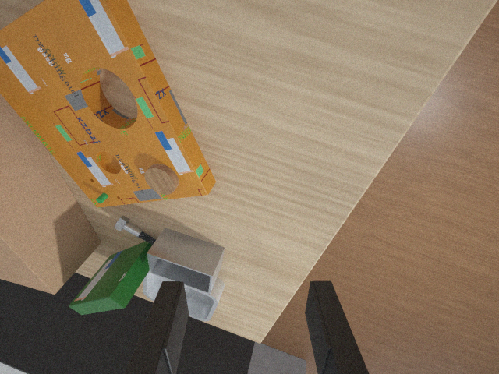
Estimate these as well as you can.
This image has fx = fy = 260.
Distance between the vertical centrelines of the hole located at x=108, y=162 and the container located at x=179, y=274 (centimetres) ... 14 cm
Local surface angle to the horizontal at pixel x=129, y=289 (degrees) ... 90°
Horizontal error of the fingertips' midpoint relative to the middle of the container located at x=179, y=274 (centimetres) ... 17 cm
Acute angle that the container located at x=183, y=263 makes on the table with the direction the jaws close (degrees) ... 9°
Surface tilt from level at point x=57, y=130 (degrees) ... 0°
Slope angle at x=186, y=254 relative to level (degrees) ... 90°
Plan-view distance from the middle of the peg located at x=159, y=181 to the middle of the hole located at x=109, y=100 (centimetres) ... 7 cm
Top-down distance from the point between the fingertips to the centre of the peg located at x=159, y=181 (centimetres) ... 11 cm
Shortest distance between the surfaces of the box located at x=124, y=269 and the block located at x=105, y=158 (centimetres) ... 7 cm
